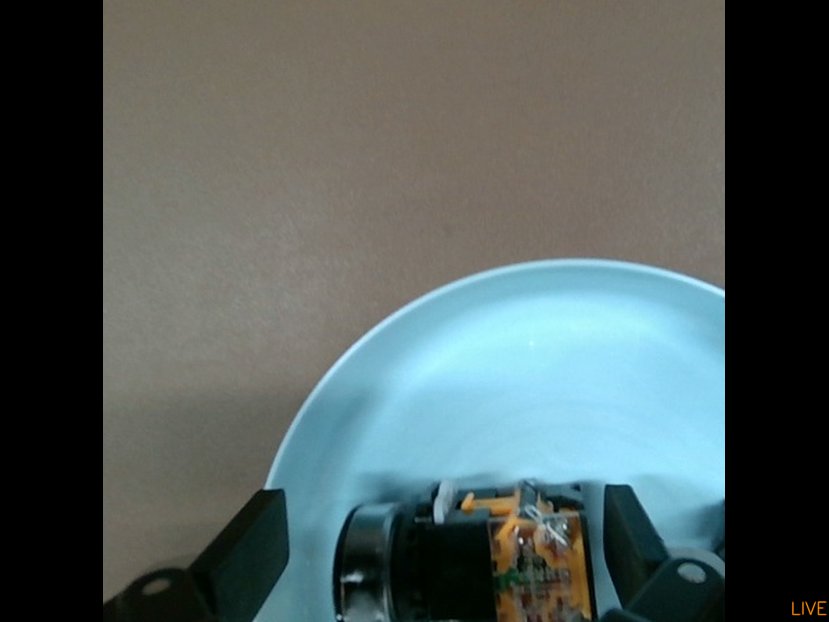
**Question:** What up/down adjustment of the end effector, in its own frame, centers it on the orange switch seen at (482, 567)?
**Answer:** Go 0.2 in down.

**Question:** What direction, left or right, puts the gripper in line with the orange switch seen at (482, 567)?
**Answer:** The answer is right.

